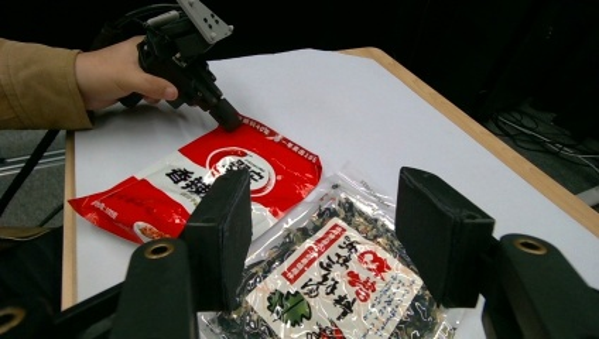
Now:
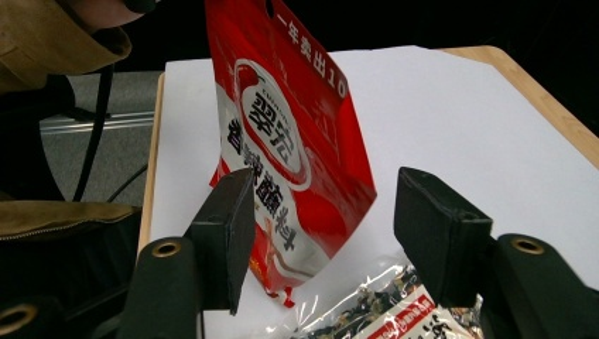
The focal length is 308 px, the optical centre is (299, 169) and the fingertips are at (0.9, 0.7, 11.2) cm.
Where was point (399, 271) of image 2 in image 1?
[314, 211]
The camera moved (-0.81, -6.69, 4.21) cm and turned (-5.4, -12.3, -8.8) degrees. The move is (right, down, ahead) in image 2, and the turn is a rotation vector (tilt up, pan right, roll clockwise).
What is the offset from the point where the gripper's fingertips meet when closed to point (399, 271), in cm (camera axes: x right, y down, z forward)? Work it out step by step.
Match in image 1: (314, 211)
Lens distortion: small
Corrected for the turn = (314, 211) rotated by (5.4, 12.3, 8.8) degrees = (377, 190)
Parallax in y = 190 - 271 = -81 px
Pixels from centre = 190 - 169 = 21 px
Depth = (focal length * move down - pixels from centre * move ahead) / parallax = (308 * (-6.69) - 21 * 4.21) / (-81) = (-2060.52 - 88.41) / (-81) = -2148.93 / (-81) = 26.5 cm
Right of the camera = (x - centre x) * depth / focal length = (399 - 299) * 26.5 / 308 = 8.6 cm
Down from the camera = (y - centre y) * depth / focal length = (271 - 169) * 26.5 / 308 = 8.8 cm
Offset = (right, down, depth) - fingertips = (8.6, 8.8, 26.5) - (0.9, 0.7, 11.2) = (7.7, 8.1, 15.3) cm
Between the fingers? no
